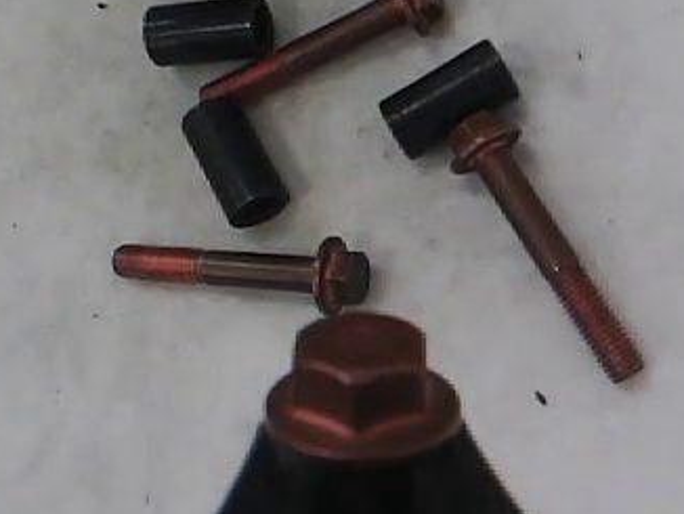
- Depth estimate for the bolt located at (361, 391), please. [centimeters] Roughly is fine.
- 10 cm
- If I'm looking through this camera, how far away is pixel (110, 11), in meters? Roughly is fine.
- 0.31 m
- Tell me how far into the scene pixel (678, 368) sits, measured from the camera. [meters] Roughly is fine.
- 0.25 m
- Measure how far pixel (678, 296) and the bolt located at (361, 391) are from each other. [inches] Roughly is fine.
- 7 in
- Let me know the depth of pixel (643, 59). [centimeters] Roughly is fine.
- 26 cm
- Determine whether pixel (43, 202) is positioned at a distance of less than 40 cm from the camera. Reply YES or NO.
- YES
